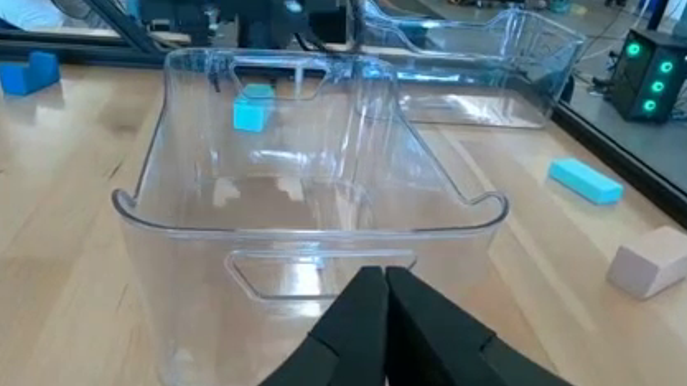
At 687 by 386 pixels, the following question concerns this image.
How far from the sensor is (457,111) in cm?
67.2

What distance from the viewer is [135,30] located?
0.67 m

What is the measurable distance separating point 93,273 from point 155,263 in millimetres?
146

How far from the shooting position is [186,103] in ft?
1.36

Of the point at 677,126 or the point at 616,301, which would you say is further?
the point at 677,126

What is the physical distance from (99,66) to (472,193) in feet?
1.63

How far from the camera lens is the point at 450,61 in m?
0.70

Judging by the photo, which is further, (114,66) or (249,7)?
(114,66)

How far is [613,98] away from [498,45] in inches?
116.35

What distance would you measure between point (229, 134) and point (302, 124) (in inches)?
2.46

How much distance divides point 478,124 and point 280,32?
26.7 centimetres

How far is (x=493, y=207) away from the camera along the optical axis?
0.26 metres

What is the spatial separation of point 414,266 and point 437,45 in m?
0.54

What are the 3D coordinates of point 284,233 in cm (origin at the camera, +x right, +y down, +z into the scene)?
(-2.4, 1.6, 20.9)

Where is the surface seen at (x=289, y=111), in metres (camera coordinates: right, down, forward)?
(-0.047, -0.069, 0.452)

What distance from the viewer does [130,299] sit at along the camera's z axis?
31.8 centimetres

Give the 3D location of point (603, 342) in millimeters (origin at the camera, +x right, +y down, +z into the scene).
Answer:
(163, 94, 335)

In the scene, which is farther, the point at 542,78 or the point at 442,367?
the point at 542,78

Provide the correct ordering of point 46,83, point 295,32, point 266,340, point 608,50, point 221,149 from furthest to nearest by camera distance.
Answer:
1. point 608,50
2. point 46,83
3. point 295,32
4. point 221,149
5. point 266,340

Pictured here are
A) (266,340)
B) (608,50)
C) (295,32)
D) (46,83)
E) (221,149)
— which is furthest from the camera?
(608,50)

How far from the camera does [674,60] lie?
2.99 meters

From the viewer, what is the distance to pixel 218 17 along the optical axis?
507 mm

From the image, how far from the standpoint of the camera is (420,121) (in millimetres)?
627
